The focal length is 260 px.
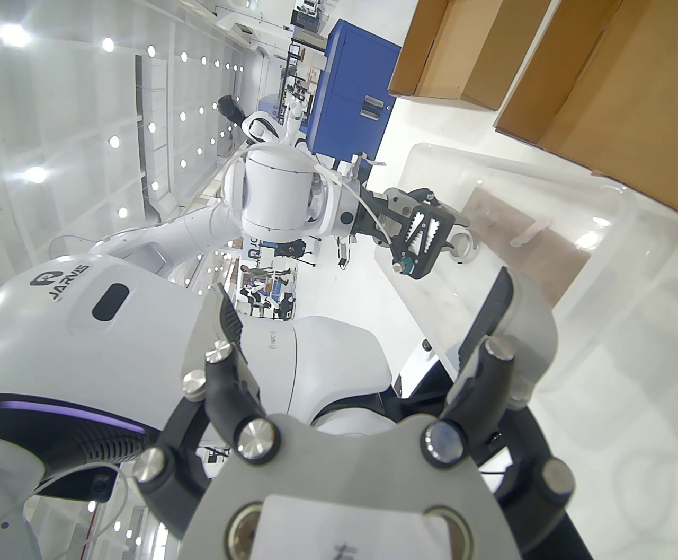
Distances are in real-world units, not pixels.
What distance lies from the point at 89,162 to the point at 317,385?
15.811 feet

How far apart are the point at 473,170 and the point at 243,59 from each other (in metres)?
7.456

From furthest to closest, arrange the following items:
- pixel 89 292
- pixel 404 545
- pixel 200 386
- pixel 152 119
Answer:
pixel 152 119 → pixel 89 292 → pixel 200 386 → pixel 404 545

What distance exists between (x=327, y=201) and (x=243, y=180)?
0.308 feet

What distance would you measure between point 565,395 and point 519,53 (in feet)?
1.348

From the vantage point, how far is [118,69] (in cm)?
325.5

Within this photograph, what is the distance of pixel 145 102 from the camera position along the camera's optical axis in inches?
157.27

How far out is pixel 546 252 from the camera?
10.62 inches

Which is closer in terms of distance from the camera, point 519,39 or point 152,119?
point 519,39

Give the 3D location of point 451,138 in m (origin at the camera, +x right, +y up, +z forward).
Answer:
(0.181, 0.224, 0.447)

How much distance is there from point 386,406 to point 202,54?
7.178 metres

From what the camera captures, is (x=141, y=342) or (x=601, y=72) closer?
(x=601, y=72)

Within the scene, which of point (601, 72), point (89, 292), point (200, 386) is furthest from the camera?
point (89, 292)

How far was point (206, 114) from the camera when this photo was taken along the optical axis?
562.3cm

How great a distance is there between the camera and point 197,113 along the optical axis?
17.470 ft

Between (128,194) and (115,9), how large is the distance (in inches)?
101.40

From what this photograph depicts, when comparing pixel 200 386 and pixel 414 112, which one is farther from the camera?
pixel 414 112

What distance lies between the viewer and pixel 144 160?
4399mm

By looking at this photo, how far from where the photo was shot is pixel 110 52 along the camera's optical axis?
3045mm

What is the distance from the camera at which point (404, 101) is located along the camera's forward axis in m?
0.634

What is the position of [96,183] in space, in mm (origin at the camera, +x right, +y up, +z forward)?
(-3699, 1202, 3402)

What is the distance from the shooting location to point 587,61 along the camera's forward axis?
9.58 inches

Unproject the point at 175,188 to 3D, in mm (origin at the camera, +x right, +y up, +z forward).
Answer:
(-3642, 1623, 5123)
